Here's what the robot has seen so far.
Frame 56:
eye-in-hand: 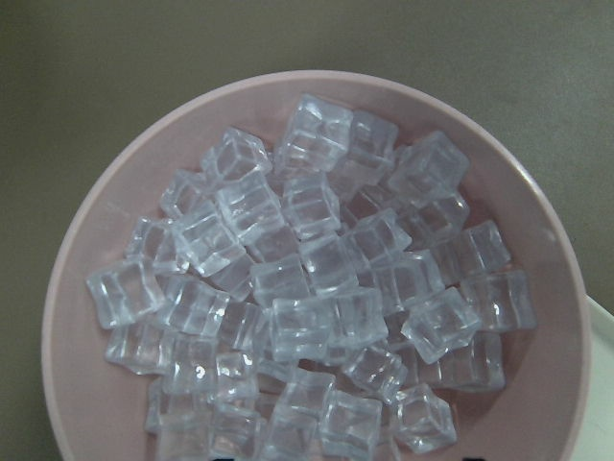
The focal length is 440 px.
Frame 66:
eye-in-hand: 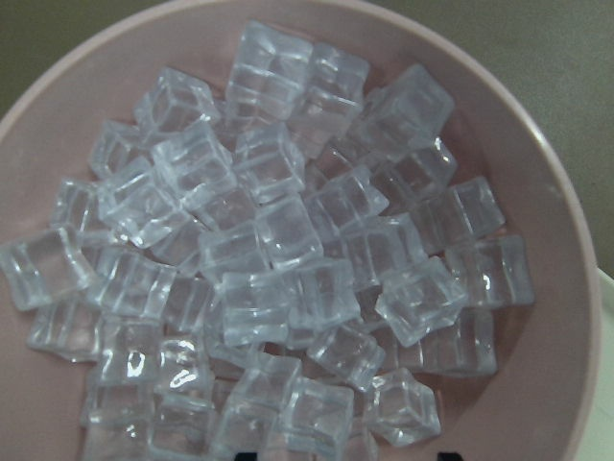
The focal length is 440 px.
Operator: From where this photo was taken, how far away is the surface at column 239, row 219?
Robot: I'd estimate 0.175 meters.
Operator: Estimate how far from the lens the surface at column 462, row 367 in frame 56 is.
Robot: It's about 0.202 meters away.
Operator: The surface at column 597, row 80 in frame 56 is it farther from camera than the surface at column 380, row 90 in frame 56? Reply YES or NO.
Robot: YES
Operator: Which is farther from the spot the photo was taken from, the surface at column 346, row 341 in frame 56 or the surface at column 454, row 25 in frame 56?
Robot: The farther one is the surface at column 454, row 25 in frame 56.
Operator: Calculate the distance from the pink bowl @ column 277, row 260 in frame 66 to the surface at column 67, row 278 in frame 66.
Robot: 0.076 meters or so.
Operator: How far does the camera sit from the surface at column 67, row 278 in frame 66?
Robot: Looks like 0.160 meters.
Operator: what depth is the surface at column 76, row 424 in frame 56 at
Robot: About 0.167 meters from the camera.
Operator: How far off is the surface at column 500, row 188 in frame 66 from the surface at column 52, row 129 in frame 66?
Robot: Somewhere around 0.156 meters.
